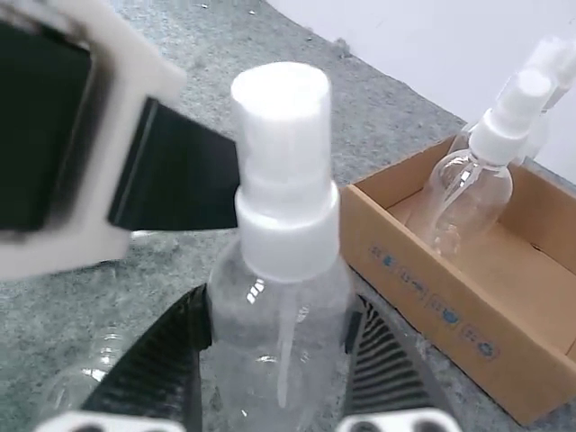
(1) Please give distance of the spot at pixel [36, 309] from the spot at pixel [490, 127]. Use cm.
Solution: 26.1 cm.
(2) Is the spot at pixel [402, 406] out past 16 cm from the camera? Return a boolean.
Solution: False
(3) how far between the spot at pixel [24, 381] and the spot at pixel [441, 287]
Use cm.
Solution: 22.8 cm.
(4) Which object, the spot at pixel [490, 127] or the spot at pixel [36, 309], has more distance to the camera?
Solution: The spot at pixel [36, 309].
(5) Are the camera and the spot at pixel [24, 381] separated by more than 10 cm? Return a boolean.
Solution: True
